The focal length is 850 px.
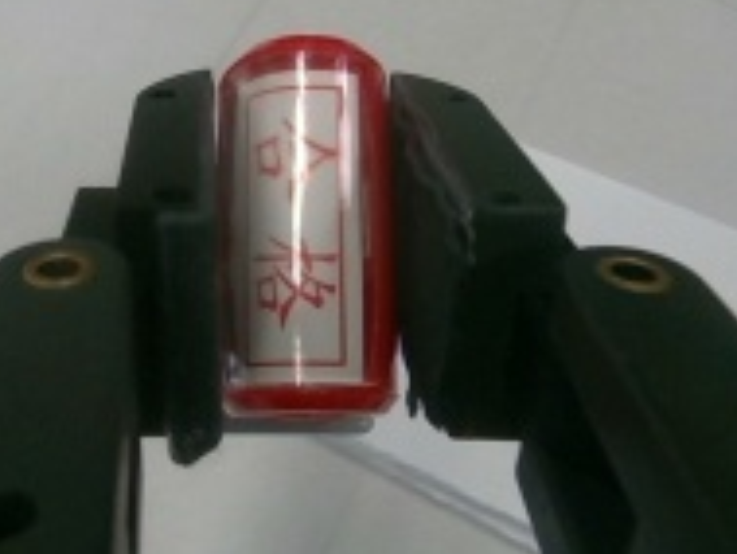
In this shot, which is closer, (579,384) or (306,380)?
(579,384)

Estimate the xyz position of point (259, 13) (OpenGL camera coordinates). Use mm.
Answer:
(-36, 85, -268)

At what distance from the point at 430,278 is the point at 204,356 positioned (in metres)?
0.026

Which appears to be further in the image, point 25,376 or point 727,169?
point 727,169

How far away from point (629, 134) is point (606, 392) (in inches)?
8.78

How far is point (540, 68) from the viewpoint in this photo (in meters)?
0.283

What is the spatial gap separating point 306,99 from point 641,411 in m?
0.056

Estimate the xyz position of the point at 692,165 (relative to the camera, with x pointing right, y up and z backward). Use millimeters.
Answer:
(99, 35, -280)

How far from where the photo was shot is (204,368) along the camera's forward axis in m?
0.088

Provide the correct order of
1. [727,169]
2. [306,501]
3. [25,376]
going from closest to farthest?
[25,376]
[306,501]
[727,169]

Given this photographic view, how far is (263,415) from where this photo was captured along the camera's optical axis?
10.3cm

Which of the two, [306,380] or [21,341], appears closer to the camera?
[21,341]

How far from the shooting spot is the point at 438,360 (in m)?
0.092

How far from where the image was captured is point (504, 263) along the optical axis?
0.087 meters

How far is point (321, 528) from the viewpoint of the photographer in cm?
21.1

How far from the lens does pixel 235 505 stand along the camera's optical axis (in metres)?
0.209

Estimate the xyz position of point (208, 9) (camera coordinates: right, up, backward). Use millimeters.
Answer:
(-52, 86, -265)

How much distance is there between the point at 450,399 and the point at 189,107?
4.6 cm

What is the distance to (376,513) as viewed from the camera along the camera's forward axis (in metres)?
0.216

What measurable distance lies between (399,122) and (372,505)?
132 millimetres

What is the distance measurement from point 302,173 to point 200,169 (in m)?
0.017

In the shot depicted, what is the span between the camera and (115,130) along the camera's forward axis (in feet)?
0.791

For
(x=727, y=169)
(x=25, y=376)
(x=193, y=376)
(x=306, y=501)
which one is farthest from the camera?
(x=727, y=169)
